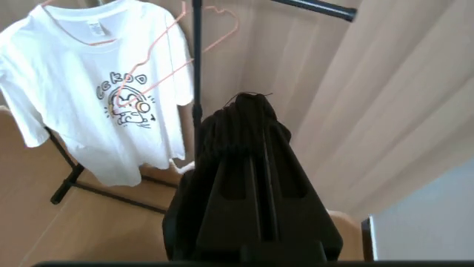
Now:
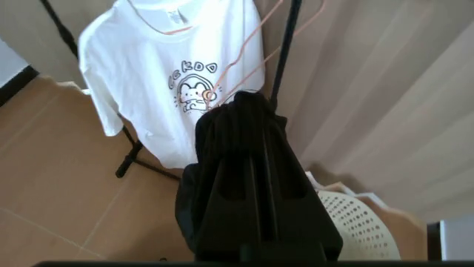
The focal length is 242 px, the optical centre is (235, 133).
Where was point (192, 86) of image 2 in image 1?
[124, 98]
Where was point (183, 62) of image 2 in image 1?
[111, 73]
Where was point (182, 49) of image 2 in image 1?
[109, 60]
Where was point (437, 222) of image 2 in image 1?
[367, 218]
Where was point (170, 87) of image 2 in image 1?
[99, 98]
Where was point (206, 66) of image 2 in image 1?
[135, 77]
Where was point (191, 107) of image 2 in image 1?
[126, 120]
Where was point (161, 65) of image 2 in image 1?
[88, 75]
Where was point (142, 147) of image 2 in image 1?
[82, 170]
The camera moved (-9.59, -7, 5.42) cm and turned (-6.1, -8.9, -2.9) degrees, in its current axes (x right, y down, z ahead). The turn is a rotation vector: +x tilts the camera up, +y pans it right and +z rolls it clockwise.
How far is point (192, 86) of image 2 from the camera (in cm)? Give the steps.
Match in image 1: (124, 98)
Lens distortion: small
With the camera's turn undone = (124, 98) rotated by (6.1, 8.9, 2.9) degrees = (167, 69)
Disparity in x = 167 - 192 = -25 px
Pixels from centre = 167 - 235 = -68 px
Depth = (focal length * move right - pixels from centre * move ahead) / disparity = (242 * (-9.59) - (-68) * 5.42) / (-25) = (-2320.78 - (-368.56)) / (-25) = -1952.22 / (-25) = 78.1 cm
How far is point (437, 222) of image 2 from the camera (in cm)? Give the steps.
Match in image 1: (367, 218)
Lens distortion: small
With the camera's turn undone = (367, 218) rotated by (6.1, 8.9, 2.9) degrees = (411, 205)
Disparity in x = 411 - 437 = -26 px
Pixels from centre = 411 - 235 = 176 px
Depth = (focal length * move right - pixels from centre * move ahead) / disparity = (242 * (-9.59) - 176 * 5.42) / (-26) = (-2320.78 - 953.92) / (-26) = -3274.7 / (-26) = 125.9 cm
